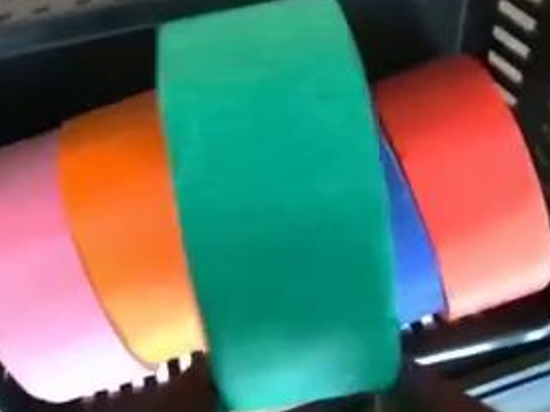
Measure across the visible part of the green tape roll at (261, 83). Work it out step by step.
Physical size ≈ 2.5 cm
Edges: (182, 220), (383, 185)
Apparent size = √((383 - 182)² + (220 - 185)²) = 204 px
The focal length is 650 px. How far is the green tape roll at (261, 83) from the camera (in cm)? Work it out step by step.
Depth = focal length · physical size / apparent size = 650 · 2.5 / 204 = 8.0 cm
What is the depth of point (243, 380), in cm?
8.7
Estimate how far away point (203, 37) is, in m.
0.088
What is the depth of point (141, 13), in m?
0.098
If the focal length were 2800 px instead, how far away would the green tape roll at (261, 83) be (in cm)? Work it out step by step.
Depth = focal length · physical size / apparent size = 2800 · 2.5 / 204 = 34.3 cm
